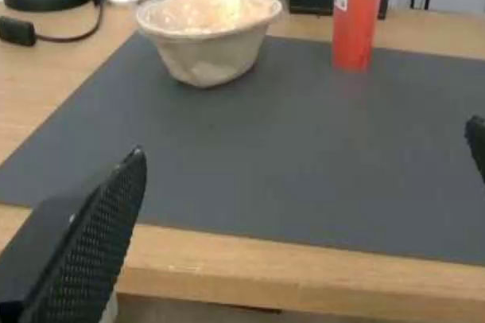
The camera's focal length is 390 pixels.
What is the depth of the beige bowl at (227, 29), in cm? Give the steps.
Physical size ≈ 14.4 cm
Edges: (157, 48), (274, 18)
Size in the image = √((274 - 157)² + (48 - 18)²) = 121 px
Distance = focal length × physical size / size in the image = 390 × 14.4 / 121 = 46.4 cm
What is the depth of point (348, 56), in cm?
56.0
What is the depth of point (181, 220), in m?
0.304
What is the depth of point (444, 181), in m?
0.369
